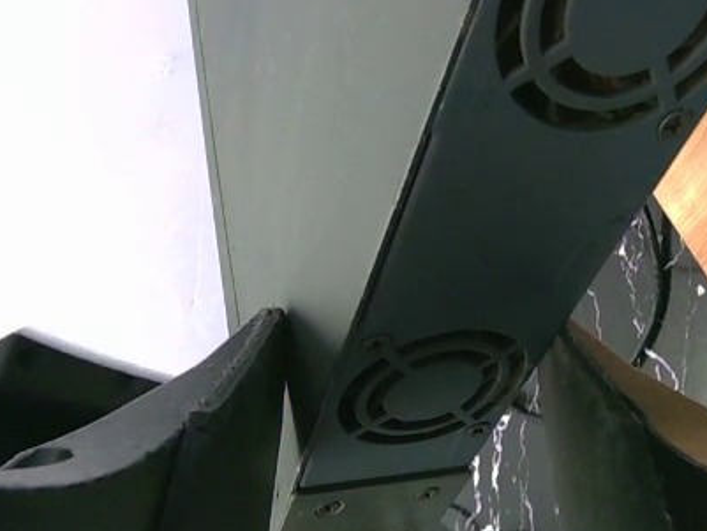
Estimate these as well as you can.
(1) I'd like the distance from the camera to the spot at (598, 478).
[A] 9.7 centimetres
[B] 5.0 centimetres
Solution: [A] 9.7 centimetres
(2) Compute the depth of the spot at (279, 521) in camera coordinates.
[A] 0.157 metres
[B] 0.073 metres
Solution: [A] 0.157 metres
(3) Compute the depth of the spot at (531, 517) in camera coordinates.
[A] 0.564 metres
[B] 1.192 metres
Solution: [A] 0.564 metres
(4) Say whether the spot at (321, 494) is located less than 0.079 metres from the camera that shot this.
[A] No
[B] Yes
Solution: [A] No
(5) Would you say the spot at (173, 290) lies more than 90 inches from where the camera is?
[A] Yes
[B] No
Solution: [B] No
